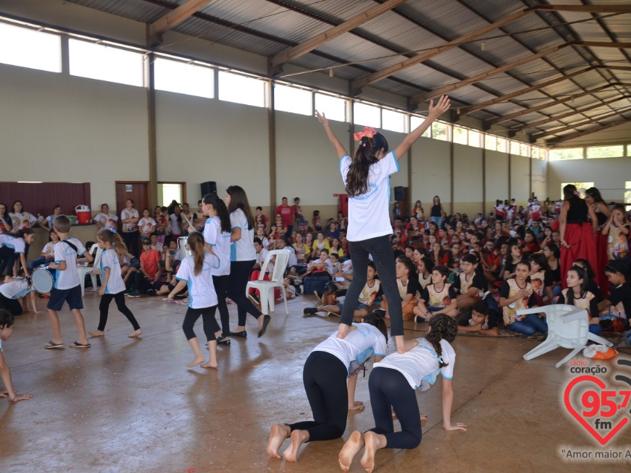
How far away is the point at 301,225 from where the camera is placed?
583 inches

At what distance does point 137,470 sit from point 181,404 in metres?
0.92

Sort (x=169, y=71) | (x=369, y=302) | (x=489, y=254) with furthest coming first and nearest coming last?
(x=169, y=71), (x=489, y=254), (x=369, y=302)

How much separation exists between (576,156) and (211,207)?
32.4 m

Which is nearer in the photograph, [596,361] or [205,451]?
[205,451]

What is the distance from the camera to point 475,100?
71.6 feet

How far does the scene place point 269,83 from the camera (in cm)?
1416

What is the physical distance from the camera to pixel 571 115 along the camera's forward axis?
2769 centimetres

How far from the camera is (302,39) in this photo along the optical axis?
1302 cm

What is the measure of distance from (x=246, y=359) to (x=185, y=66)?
9.24m

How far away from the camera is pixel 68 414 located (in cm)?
355

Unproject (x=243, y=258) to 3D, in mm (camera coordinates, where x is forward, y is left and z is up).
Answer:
(5309, 734, -227)

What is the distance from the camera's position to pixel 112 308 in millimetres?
7440

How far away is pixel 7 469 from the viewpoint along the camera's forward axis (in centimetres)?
280

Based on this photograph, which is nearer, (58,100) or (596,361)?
(596,361)

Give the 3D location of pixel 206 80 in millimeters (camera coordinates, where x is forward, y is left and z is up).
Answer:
(12721, 2646, 3807)

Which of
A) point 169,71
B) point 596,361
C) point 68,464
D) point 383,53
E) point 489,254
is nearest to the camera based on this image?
point 68,464

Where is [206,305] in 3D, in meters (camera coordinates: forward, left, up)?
(4.51, 0.94, -0.59)

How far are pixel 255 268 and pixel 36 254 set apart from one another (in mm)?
4721

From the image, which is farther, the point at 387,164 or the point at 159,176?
the point at 159,176

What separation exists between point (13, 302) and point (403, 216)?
1504 centimetres

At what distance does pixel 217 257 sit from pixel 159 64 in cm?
828

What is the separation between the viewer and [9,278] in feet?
22.6
